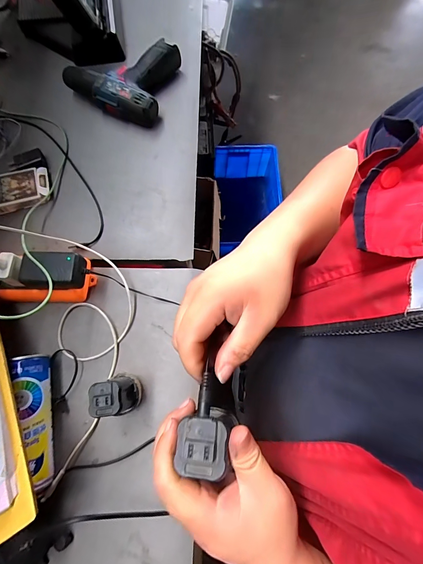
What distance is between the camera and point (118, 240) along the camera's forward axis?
47.6cm

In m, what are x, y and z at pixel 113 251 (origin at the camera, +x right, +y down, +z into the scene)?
(-0.160, -0.050, 0.470)

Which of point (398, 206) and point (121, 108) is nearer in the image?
point (398, 206)

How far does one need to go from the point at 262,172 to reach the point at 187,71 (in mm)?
1077

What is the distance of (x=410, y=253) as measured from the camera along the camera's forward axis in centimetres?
20.3

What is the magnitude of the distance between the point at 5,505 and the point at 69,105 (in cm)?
62.3

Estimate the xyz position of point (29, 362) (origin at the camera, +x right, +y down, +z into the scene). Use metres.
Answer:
(-0.240, 0.106, 0.381)

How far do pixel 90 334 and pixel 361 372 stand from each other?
36.9 centimetres

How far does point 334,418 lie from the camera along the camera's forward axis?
25.1cm

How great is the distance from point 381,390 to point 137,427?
1.043ft

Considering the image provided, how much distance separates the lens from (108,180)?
0.504 m

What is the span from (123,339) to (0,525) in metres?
0.226

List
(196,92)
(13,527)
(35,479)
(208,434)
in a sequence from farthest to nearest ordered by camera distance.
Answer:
(196,92), (35,479), (13,527), (208,434)

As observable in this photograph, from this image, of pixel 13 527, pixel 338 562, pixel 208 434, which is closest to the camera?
pixel 208 434

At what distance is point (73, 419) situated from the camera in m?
0.404

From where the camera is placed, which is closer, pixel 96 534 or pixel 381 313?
pixel 381 313

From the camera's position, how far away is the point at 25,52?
59.5 cm

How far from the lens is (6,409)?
1.092 feet

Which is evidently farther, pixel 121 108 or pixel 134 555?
pixel 121 108

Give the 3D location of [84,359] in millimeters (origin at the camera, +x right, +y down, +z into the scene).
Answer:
(-188, 114, 425)

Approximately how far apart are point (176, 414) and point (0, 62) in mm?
760

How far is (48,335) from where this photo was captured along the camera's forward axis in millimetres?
430

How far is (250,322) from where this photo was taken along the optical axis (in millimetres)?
220
